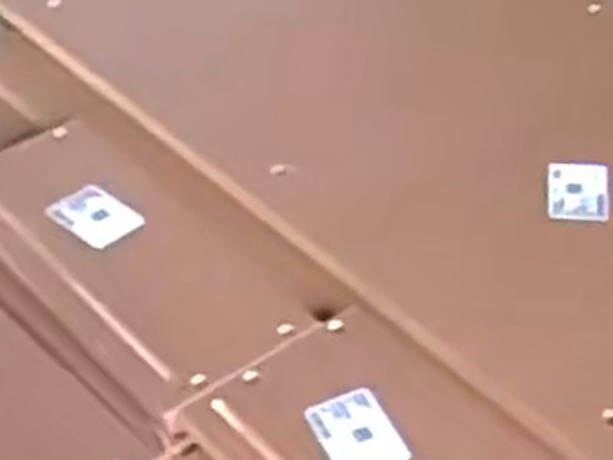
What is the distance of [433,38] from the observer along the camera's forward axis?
1.023 metres

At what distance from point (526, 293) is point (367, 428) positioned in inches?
5.73

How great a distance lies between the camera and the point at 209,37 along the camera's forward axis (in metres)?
1.036

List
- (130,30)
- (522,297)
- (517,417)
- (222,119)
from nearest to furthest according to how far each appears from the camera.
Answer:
1. (517,417)
2. (522,297)
3. (222,119)
4. (130,30)

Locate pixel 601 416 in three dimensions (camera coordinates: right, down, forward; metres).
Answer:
(0.166, 0.105, 0.697)

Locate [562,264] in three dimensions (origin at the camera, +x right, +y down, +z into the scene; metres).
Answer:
(0.163, 0.022, 0.796)

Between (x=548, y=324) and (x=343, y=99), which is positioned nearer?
(x=548, y=324)

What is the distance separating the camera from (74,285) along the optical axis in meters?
0.819

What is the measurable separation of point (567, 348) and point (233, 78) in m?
0.373

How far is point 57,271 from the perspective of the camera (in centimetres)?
82.9

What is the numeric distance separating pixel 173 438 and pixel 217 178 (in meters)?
0.223

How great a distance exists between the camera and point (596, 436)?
686 millimetres

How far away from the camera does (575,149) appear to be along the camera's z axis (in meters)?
0.880

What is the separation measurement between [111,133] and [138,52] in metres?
0.103

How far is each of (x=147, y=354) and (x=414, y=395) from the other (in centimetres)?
16.4

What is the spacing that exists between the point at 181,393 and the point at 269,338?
0.063 meters

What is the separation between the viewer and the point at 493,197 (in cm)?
85.1

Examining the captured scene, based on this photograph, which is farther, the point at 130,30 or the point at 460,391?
the point at 130,30

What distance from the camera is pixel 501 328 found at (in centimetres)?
75.5

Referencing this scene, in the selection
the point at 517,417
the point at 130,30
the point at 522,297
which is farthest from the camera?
the point at 130,30

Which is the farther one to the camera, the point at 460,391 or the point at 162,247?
the point at 162,247

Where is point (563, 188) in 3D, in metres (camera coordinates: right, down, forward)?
(0.174, -0.028, 0.846)

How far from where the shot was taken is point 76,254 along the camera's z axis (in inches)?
33.06
